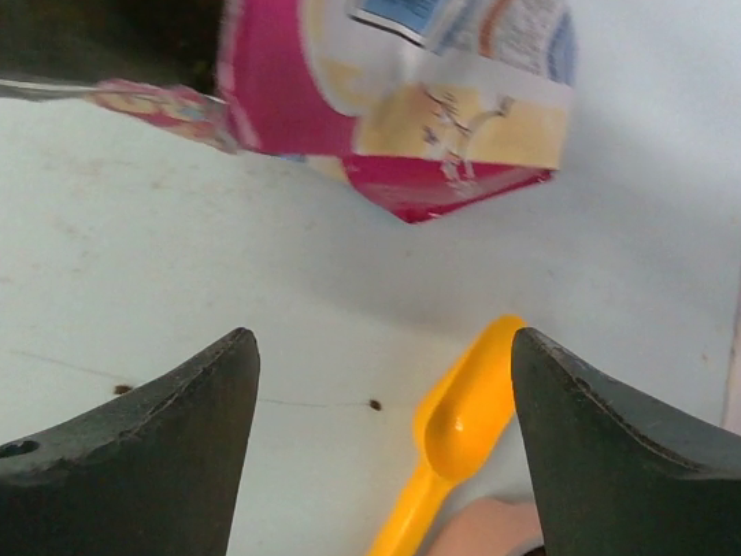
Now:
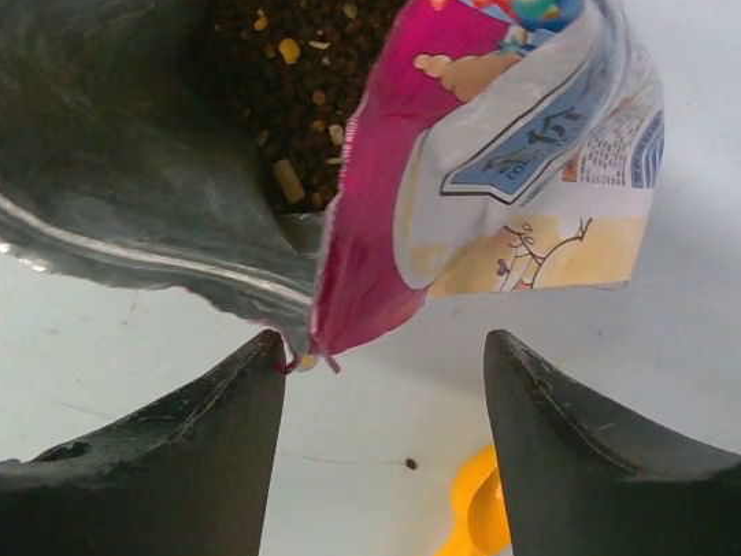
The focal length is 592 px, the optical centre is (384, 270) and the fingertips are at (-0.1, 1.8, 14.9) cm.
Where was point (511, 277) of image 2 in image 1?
[439, 146]
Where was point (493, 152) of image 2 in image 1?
out of view
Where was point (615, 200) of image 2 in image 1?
[533, 87]
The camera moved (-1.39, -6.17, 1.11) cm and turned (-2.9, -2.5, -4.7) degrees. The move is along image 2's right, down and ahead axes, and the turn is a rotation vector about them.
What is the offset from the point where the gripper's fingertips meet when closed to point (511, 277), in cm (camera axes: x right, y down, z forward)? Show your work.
Match in image 1: (439, 146)
Lens distortion: small
Without the rotation = (439, 146) rotated by (2.9, 2.5, 4.7) degrees = (477, 120)
Shift in y = 120 - 277 = -157 px
Pixels from centre = 120 - 270 = -150 px
Depth = (focal length × move down - pixels from centre × move ahead) / shift = (592 × (-6.17) - (-150) × 1.11) / (-157) = (-3652.64 - (-166.5)) / (-157) = -3486.14 / (-157) = 22.2 cm
Right of the camera = (x - centre x) × depth / focal length = (511 - 384) × 22.2 / 592 = 4.8 cm
Down from the camera = (y - centre y) × depth / focal length = (277 - 270) × 22.2 / 592 = 0.3 cm
Offset = (right, down, depth) - fingertips = (4.8, 0.3, 22.2) - (-0.1, 1.8, 14.9) = (4.9, -1.5, 7.3) cm
Between the fingers? no
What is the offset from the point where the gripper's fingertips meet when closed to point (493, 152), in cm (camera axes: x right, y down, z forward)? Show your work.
Match in image 1: out of view, so can't triangulate
Estimated depth ≈ 15.1 cm
Right of the camera = (x - centre x) × depth / focal length = (493 - 384) × 15.1 / 592 = 2.8 cm
Down from the camera = (y - centre y) × depth / focal length = (152 - 270) × 15.1 / 592 = -3.0 cm
Offset = (right, down, depth) - fingertips = (2.8, -3.0, 15.1) - (-0.1, 1.8, 14.9) = (2.9, -4.8, 0.2) cm
Between the fingers? no
